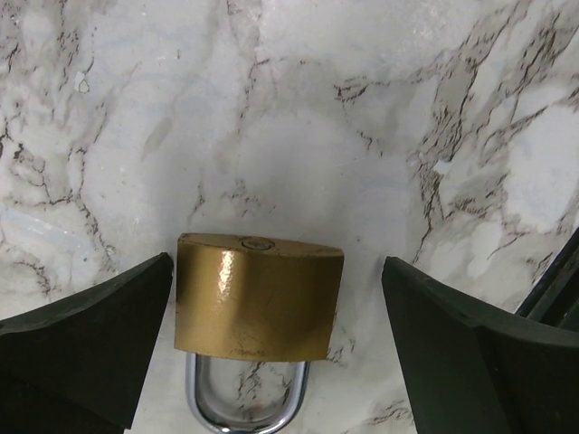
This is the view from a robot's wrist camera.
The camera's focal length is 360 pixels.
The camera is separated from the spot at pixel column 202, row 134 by 0.140 metres.
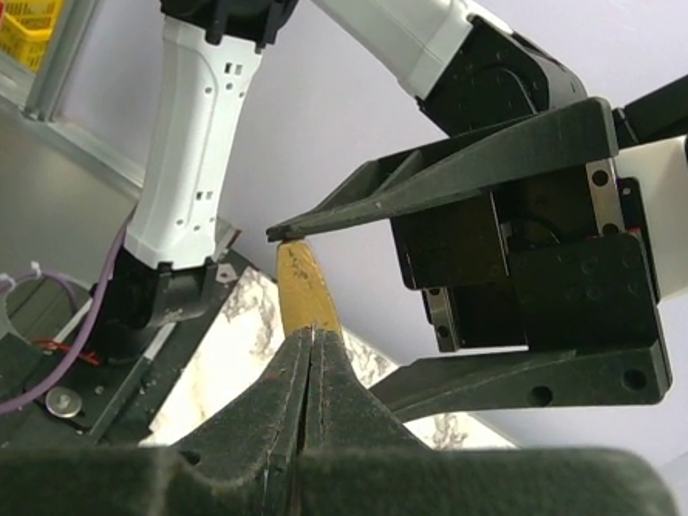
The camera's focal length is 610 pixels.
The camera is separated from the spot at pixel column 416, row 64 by 0.334 metres.
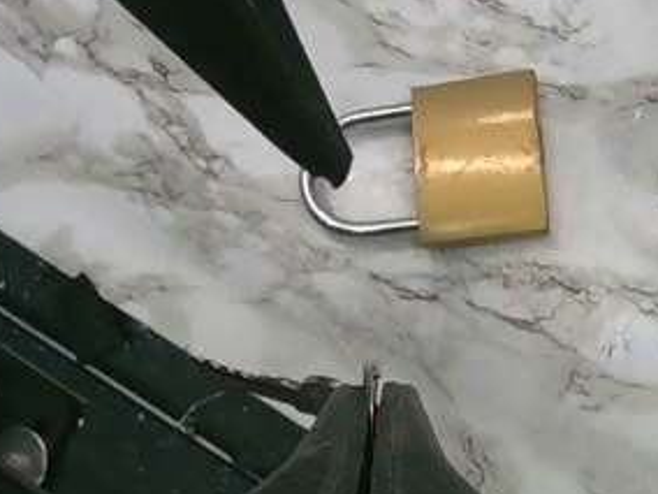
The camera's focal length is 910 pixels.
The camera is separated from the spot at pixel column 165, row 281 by 0.400 metres.
